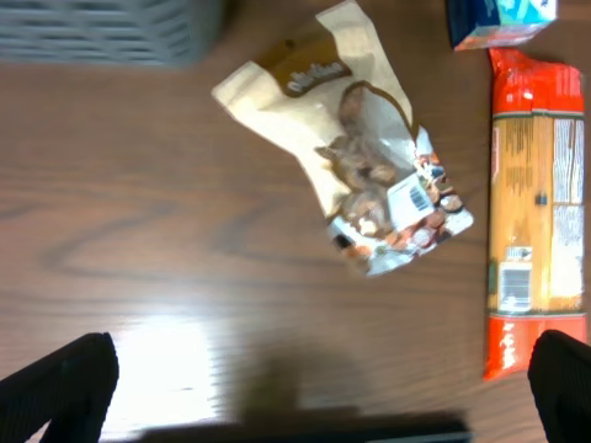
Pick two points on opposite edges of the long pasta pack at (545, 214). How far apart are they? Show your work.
Physical size ≈ 8.2 cm
Opposite edges: (491, 214), (583, 215)
Size in the image = √((583 − 491)² + (215 − 214)²) = 92 px
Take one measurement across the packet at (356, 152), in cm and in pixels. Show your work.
Physical size ≈ 21.8 cm
Opposite edges: (281, 42), (425, 252)
Size in the image = √((425 − 281)² + (252 − 42)²) = 255 px
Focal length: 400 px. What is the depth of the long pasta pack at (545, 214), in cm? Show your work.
Distance = focal length × physical size / size in the image = 400 × 8.2 / 92 = 35.7 cm
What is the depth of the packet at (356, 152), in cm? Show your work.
Distance = focal length × physical size / size in the image = 400 × 21.8 / 255 = 34.2 cm
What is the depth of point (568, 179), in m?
0.356
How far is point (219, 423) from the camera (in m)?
0.350
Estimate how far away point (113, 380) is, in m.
0.097
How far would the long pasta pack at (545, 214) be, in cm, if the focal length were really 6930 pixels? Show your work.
Distance = focal length × physical size / size in the image = 6930 × 8.2 / 92 = 617.7 cm
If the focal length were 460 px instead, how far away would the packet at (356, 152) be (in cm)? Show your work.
Distance = focal length × physical size / size in the image = 460 × 21.8 / 255 = 39.3 cm
